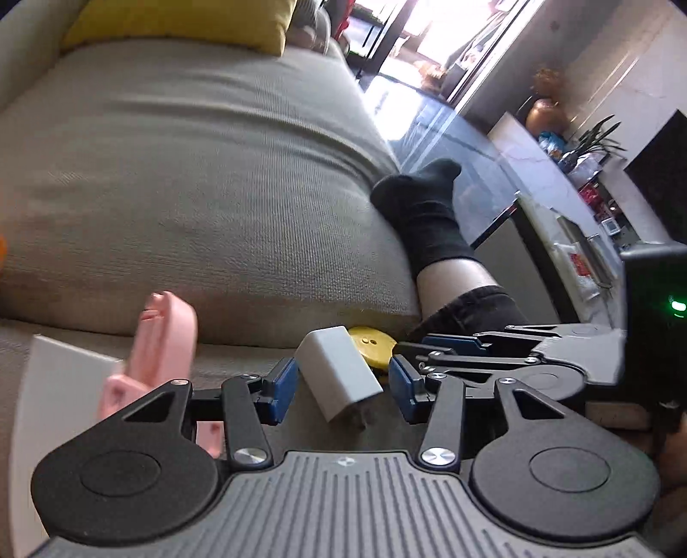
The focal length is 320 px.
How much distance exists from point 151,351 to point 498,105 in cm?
257.9

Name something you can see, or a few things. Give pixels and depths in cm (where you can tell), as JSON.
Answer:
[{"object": "yellow tape measure", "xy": [373, 350], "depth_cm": 22.7}, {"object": "grey sofa cushion", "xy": [192, 171], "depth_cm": 23.0}, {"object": "pink phone holder", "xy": [158, 357], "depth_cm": 13.2}, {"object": "white flat box", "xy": [55, 386]}, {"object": "white charger block", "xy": [339, 373], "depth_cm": 17.7}]

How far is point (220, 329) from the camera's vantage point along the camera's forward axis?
19.6cm

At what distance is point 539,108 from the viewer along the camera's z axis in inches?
63.64

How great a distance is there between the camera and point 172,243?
19.1 cm

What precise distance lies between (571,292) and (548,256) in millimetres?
83

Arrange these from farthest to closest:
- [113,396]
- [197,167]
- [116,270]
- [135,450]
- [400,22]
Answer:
1. [400,22]
2. [197,167]
3. [116,270]
4. [113,396]
5. [135,450]

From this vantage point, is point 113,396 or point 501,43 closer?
point 113,396

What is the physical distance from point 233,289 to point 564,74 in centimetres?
263.1

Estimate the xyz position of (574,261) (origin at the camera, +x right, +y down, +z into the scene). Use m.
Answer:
(0.423, -0.055, 0.472)

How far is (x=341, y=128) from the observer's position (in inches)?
14.19

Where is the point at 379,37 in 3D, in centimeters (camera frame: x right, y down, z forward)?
(23.8, -159.1, 154.0)

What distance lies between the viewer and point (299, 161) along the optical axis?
29.2 centimetres

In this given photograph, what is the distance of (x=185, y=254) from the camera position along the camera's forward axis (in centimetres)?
19.2

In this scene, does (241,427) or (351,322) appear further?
(351,322)

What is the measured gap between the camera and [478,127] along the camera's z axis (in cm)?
208.1

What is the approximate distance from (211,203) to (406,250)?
0.611ft

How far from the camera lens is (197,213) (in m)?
0.212
